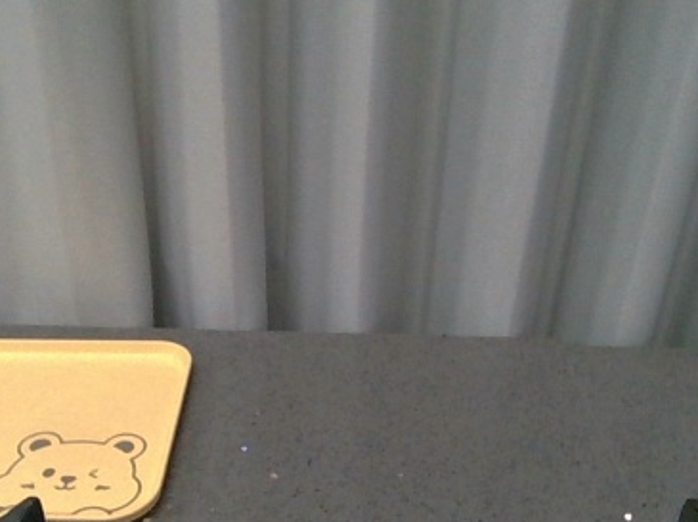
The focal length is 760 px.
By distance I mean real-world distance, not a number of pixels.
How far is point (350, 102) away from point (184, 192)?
0.165 metres

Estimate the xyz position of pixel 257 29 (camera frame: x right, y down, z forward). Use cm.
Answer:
(-7.6, -18.7, 64.0)

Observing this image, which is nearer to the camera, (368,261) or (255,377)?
(255,377)

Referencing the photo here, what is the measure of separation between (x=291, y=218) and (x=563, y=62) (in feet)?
0.868

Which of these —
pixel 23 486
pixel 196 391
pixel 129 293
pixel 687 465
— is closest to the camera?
pixel 23 486

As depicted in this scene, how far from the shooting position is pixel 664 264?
0.716 meters

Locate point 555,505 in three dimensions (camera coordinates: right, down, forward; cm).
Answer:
(14.1, 16.8, 51.8)

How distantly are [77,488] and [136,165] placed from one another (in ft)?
0.966

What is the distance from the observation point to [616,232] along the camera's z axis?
0.718 m

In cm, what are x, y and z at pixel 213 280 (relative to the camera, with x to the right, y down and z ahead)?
(-12.8, 1.8, 71.1)

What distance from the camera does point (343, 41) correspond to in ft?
2.105

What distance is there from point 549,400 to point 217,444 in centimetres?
27.8

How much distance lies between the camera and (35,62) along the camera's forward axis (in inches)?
23.54

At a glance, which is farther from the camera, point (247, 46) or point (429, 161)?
point (429, 161)

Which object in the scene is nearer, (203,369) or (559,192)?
(203,369)

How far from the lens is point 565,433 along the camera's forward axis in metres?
0.599

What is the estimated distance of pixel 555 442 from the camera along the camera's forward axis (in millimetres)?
584

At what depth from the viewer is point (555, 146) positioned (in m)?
0.672

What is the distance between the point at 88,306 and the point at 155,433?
0.630 feet

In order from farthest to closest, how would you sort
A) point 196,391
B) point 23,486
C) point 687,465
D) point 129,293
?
point 129,293 > point 196,391 > point 687,465 > point 23,486

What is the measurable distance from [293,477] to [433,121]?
340 mm

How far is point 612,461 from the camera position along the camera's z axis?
1.854 feet

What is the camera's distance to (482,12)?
646 mm
